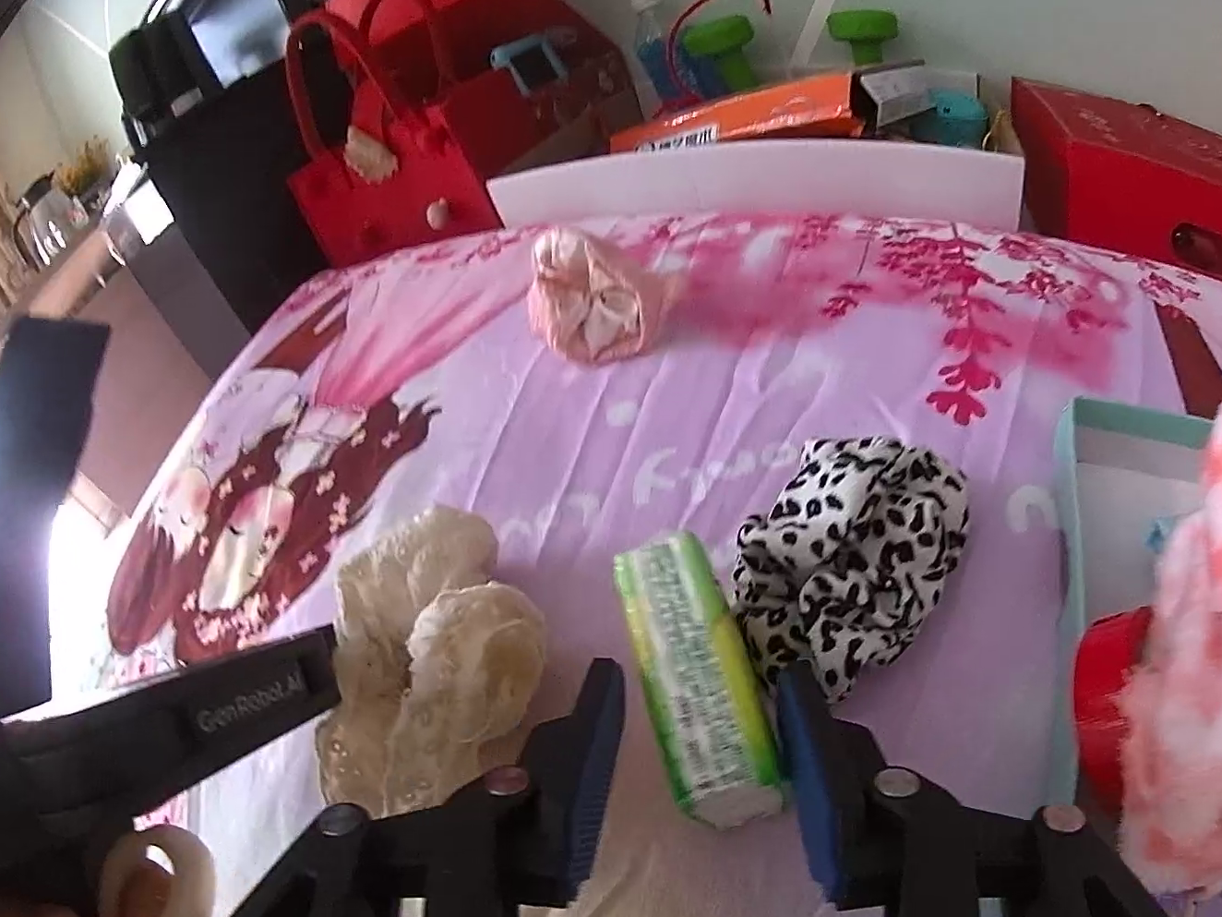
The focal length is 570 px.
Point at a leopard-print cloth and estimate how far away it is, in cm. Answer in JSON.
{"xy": [860, 559], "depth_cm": 14.3}
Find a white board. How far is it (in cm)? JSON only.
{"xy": [759, 171], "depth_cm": 32.3}
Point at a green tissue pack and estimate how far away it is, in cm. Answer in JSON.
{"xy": [694, 669], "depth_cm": 11.5}
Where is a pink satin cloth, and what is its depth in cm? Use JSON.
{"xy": [593, 309], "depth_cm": 24.0}
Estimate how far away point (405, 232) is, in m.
0.469
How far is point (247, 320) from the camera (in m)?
0.488
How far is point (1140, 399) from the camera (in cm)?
18.2
